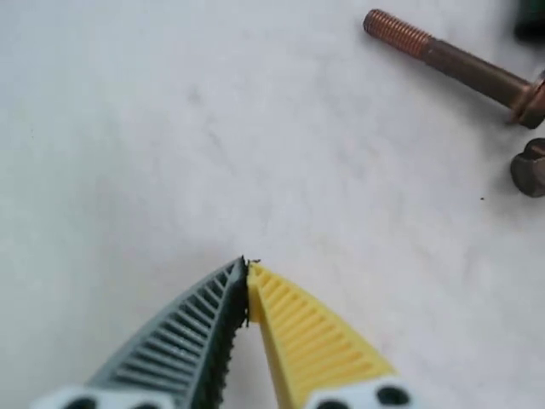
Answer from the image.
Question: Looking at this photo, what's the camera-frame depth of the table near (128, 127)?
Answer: 19.6 centimetres

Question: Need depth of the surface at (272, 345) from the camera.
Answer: 9.7 centimetres

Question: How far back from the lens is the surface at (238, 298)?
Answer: 11.7 centimetres

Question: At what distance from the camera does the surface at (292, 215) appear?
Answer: 16.2 centimetres

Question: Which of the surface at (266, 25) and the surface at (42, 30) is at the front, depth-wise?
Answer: The surface at (266, 25)

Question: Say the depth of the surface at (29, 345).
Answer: 19.1 centimetres

